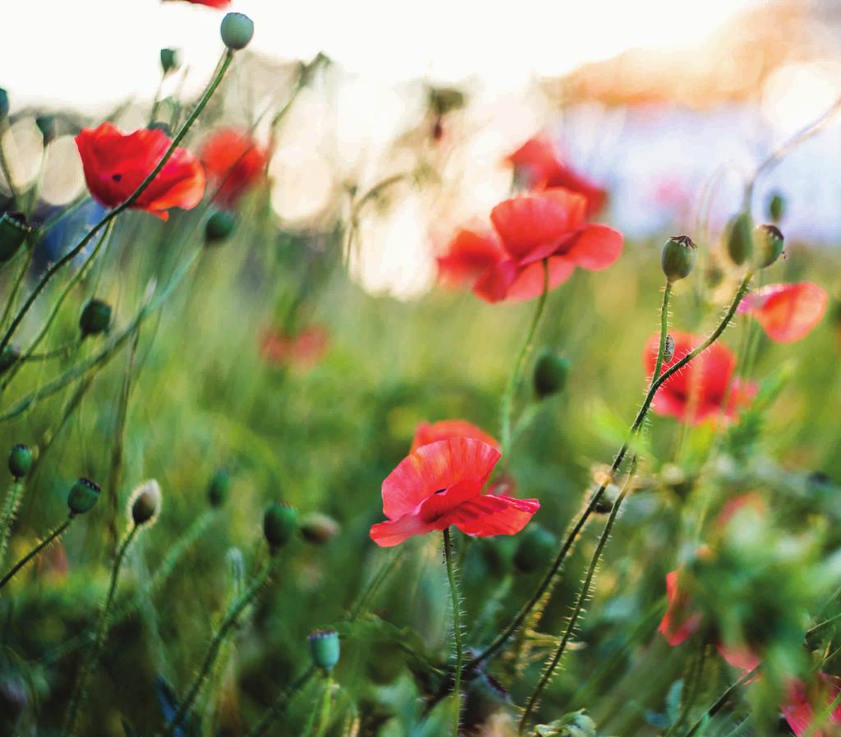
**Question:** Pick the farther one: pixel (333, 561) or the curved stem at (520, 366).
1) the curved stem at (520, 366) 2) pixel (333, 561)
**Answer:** 2) pixel (333, 561)

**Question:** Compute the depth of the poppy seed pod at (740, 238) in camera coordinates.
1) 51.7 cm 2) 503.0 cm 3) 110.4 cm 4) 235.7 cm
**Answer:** 1) 51.7 cm

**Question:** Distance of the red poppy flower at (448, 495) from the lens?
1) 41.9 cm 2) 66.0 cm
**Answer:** 1) 41.9 cm

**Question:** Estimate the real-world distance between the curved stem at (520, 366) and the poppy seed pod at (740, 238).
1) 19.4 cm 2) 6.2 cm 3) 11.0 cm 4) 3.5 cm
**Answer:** 3) 11.0 cm

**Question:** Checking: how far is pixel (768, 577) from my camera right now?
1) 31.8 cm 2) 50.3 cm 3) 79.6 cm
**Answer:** 1) 31.8 cm

